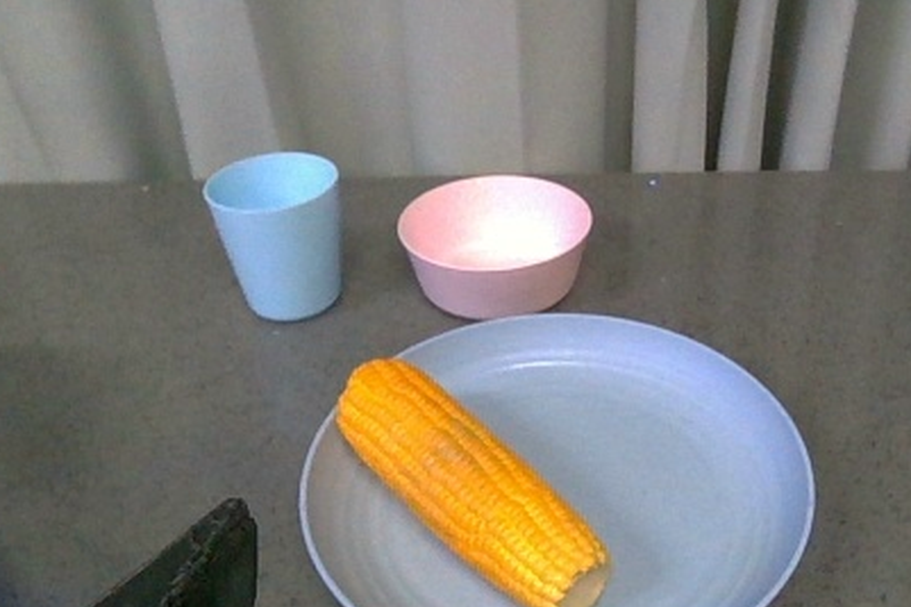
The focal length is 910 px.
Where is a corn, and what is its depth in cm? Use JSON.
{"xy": [469, 487], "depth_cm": 37.0}
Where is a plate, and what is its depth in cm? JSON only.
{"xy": [650, 430], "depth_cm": 45.6}
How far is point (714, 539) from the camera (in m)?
0.396
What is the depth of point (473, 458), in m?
0.380
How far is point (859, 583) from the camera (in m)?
0.384
